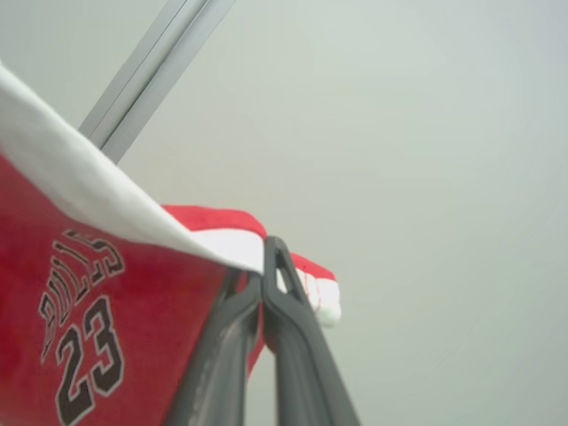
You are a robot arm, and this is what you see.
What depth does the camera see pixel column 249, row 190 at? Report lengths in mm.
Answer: 494mm
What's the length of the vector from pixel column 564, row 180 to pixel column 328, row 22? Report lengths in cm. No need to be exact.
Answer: 43cm
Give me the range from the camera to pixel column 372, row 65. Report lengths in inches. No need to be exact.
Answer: 20in
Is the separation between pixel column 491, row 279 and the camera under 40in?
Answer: yes
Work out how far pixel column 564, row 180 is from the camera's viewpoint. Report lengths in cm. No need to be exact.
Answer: 55cm
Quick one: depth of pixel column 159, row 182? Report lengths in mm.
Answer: 479mm
